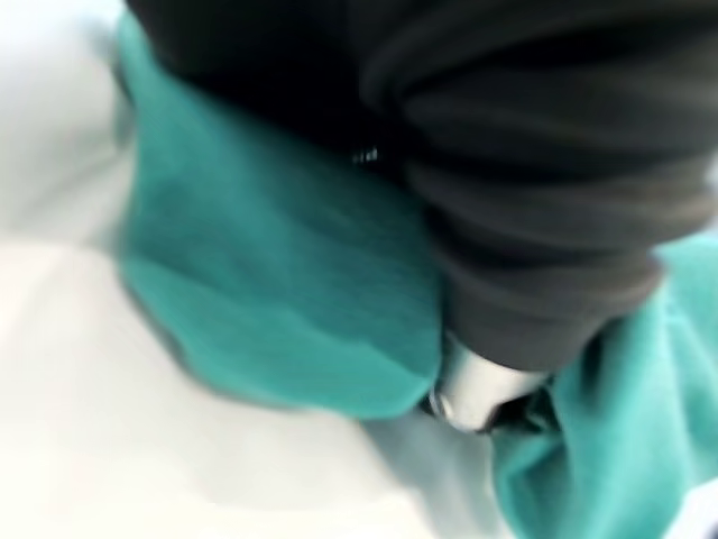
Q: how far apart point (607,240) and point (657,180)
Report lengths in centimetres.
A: 1.3 centimetres.
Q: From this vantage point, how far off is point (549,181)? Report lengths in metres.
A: 0.064 metres.
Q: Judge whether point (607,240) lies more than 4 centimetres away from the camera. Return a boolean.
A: True
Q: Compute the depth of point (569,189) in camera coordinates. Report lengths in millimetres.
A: 63 millimetres.
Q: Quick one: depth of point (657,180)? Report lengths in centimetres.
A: 6.1 centimetres.
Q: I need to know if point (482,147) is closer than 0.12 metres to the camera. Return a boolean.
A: True
